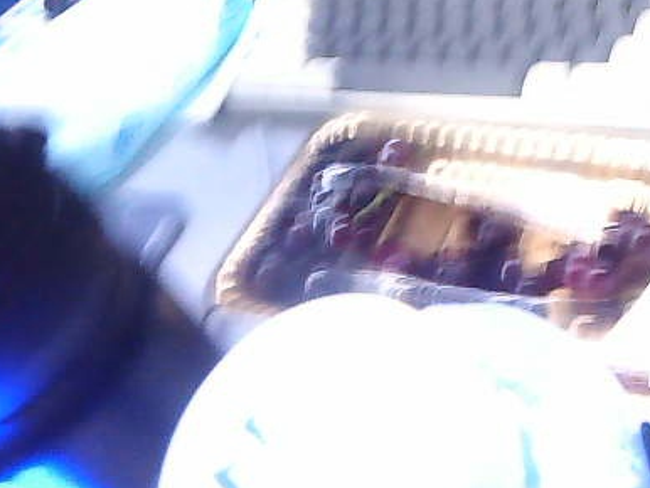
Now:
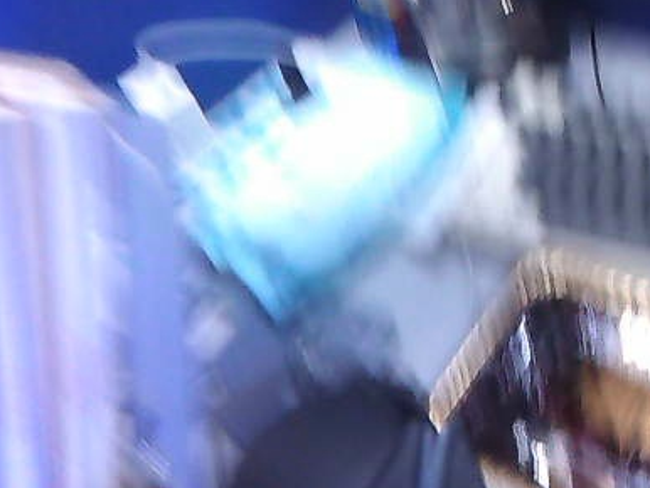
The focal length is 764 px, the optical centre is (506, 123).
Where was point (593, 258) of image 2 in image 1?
[391, 115]
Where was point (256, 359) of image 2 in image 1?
hidden
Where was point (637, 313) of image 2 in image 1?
[440, 150]
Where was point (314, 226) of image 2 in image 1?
[77, 126]
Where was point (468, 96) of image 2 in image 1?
out of view
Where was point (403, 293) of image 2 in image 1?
[195, 186]
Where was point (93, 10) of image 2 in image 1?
out of view
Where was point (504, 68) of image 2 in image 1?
out of view
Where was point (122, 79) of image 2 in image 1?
out of view
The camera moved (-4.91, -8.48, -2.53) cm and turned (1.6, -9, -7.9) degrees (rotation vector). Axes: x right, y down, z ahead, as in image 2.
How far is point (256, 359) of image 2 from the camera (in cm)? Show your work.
In image 1: hidden, so can't triangulate
Estimated depth: about 48.5 cm
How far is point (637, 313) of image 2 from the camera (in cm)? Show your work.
In image 1: (440, 150)
Lens distortion: small
Without the rotation = (440, 150) rotated by (-1.6, 9, 7.9) degrees = (555, 170)
Disparity in y = 170 - 313 = -143 px
Pixels from centre = 170 - 123 = 47 px
Depth = (focal length * move down - pixels from centre * move ahead) / disparity = (764 * (-8.48) - 47 * (-2.53)) / (-143) = (-6478.72 - (-118.91)) / (-143) = -6359.81 / (-143) = 44.5 cm
